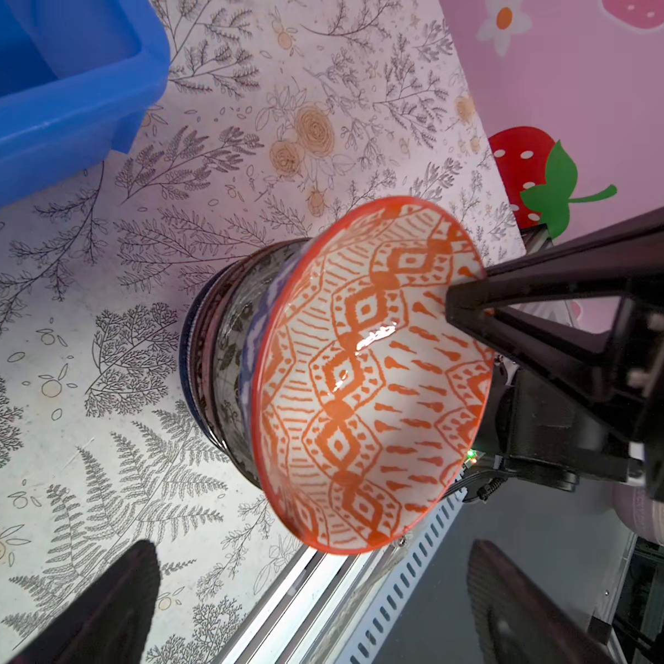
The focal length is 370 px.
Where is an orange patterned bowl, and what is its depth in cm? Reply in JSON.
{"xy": [369, 385], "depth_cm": 18.2}
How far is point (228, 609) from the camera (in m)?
0.261
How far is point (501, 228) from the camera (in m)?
0.466
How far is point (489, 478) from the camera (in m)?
0.427
